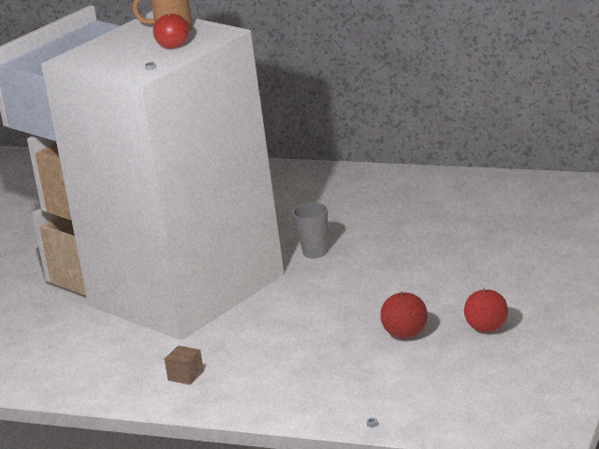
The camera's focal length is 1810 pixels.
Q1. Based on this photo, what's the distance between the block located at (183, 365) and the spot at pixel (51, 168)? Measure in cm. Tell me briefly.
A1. Roughly 49 centimeters in a straight line.

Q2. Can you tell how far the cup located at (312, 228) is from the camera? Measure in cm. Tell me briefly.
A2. Depth: 347 centimeters.

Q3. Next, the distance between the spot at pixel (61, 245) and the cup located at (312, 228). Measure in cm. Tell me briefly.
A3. About 48 centimeters apart.

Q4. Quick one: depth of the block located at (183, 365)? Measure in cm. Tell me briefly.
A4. About 313 centimeters.

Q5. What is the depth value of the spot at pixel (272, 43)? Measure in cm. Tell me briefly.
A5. About 381 centimeters.

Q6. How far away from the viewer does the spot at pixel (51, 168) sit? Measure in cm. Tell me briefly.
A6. Approximately 336 centimeters.

